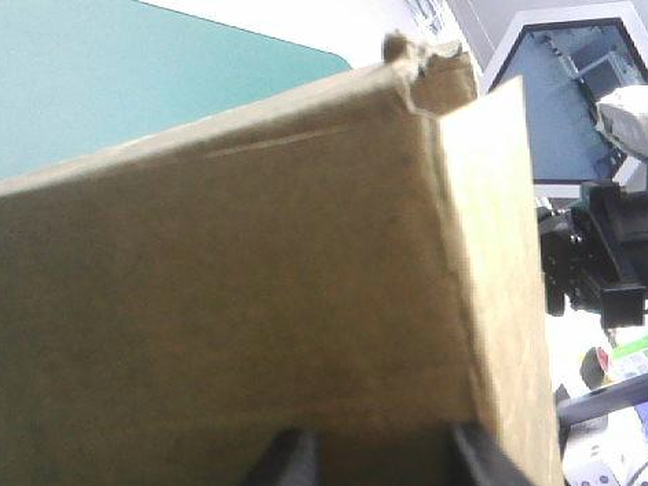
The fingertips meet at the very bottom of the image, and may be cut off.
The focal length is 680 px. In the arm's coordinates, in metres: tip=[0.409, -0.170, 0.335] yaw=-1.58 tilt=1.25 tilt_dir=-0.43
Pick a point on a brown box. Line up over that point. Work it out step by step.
Brown box: at (312, 255)
Going straight down, the gripper lands at: (384, 475)
Error right in the picture ~ -0.031 m
Error up in the picture ~ 0.025 m
Picture right, in the arm's axes = (cos(yaw), sin(yaw)) = (cos(-1.58), sin(-1.58)) = (-0.009, -1.000)
Picture up, in the arm's axes = (-sin(yaw), cos(yaw)) = (1.000, -0.009)
Move = error right * picture right + error up * picture up = -0.031 * (-0.009, -1.000) + 0.025 * (1.000, -0.009) = (0.025, 0.031) m
Target = tip + move = (0.409, -0.170) + (0.025, 0.031) = (0.434, -0.139) m
Length of the move = sqrt(0.025**2 + 0.031**2) = 0.040 m
Lined up before moving (within 0.02 m)? 0.040 >= 0.02, so no
